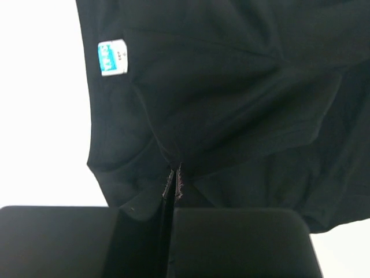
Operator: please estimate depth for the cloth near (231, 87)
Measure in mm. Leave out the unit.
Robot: 199
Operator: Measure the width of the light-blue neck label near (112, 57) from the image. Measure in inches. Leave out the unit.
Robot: 1.0
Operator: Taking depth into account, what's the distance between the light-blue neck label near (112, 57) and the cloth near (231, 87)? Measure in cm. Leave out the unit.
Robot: 10.5
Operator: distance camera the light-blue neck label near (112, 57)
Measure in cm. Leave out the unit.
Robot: 19.0
